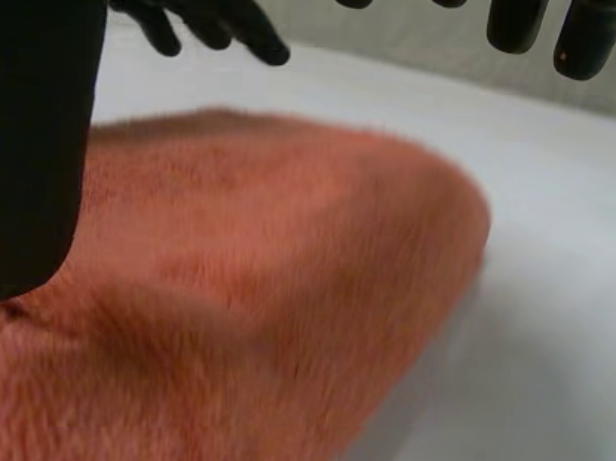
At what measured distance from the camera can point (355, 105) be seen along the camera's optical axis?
51.0cm

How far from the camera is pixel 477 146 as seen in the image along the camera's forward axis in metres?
0.435

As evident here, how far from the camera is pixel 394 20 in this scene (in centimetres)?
67.5

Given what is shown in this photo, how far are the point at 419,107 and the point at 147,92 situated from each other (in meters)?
0.240

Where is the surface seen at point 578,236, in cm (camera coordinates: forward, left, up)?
(30.8, -14.5, -0.3)

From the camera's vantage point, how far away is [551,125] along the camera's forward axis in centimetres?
50.6

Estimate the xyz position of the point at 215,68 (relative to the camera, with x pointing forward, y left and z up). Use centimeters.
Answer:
(59.3, 9.3, 16.5)

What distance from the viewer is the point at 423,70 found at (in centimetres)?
67.0

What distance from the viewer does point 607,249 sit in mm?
299

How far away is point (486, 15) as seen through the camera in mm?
601

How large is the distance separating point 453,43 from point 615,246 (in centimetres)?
40.0

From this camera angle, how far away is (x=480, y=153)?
16.41 inches

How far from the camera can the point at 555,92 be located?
0.580 m

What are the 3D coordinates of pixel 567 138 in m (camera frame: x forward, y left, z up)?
(0.469, -0.214, 0.076)
